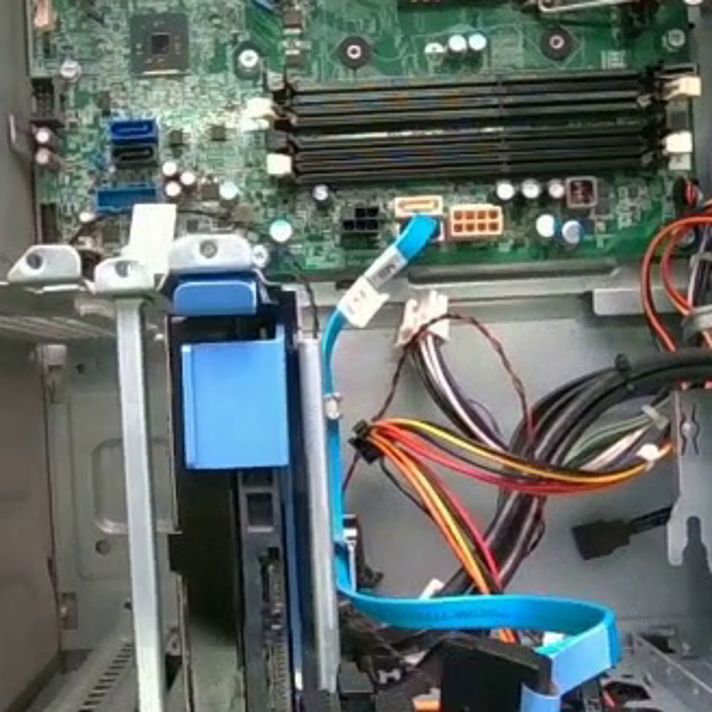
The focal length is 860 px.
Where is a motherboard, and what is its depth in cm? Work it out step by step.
Pixel: (307, 55)
Edges: (31, 69), (689, 69)
Span in pixels = 689 − 31 = 658 px
Physical span ≈ 23.7 cm
Depth = focal length × physical span ÷ span in pixels = 860 × 23.7 ÷ 658 = 31.0 cm
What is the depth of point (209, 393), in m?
0.177
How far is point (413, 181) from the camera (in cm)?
31.4
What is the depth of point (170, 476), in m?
0.183
